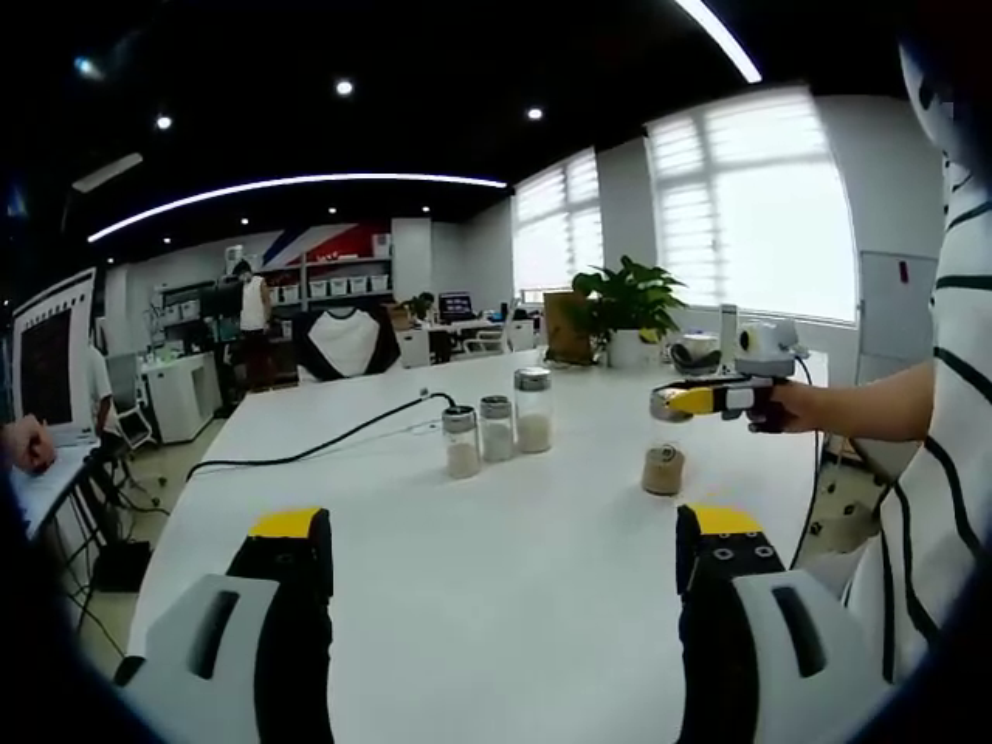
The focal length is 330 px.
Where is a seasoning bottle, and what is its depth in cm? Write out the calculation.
Position in the image: (532, 380)
Edge pixels: (533, 368), (533, 451)
Size in the image = 451 − 368 = 83 px
Actual size ≈ 12.7 cm
Distance = focal length × actual size ÷ size in the image = 330 × 12.7 ÷ 83 = 50.5 cm
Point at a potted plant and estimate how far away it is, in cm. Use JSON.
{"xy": [628, 301], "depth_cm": 96.1}
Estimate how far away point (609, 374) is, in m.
0.958
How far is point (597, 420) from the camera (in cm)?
59.6
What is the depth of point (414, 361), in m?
2.924
